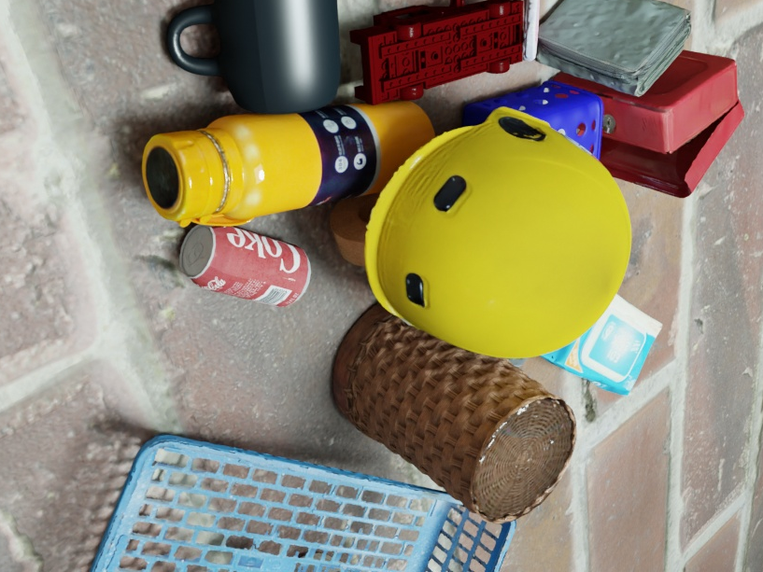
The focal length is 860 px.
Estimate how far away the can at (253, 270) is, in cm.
68.7
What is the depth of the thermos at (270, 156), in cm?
66.2
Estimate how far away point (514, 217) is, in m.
0.630
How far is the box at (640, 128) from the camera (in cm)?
89.2
